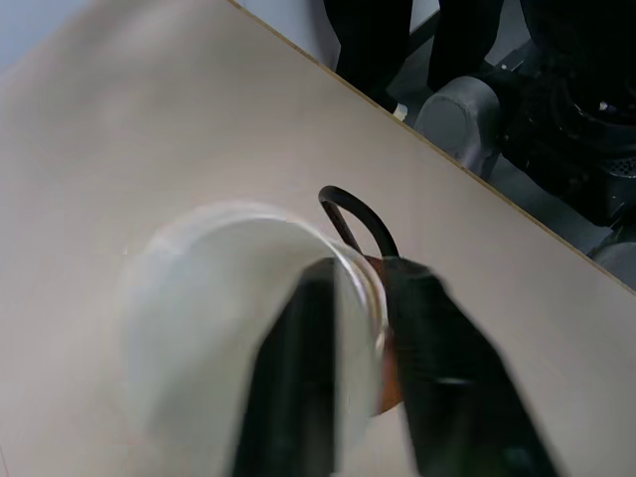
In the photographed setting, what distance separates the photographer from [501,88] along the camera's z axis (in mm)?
431

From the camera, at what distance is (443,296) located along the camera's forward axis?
76 mm

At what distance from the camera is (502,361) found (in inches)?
2.64

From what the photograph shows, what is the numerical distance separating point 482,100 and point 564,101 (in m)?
0.096

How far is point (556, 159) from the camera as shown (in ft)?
1.317

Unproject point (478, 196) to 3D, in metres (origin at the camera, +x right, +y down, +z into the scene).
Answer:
(0.111, -0.030, 0.269)

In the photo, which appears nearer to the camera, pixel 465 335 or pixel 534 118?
pixel 465 335

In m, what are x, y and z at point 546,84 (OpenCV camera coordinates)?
(0.220, -0.150, 0.373)

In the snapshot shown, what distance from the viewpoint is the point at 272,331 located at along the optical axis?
0.073 m

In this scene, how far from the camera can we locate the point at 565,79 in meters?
0.348

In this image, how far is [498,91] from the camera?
43.5 cm

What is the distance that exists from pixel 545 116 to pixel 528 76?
4.6 cm

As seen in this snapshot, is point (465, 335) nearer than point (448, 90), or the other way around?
point (465, 335)

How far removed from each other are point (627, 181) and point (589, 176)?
3.1 centimetres

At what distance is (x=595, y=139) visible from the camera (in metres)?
0.358

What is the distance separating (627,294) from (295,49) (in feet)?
1.046

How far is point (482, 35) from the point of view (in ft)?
2.792

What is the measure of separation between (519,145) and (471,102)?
2.85 inches

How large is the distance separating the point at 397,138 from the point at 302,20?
757 mm

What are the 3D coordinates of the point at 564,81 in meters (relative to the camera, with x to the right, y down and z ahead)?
(0.225, -0.144, 0.352)
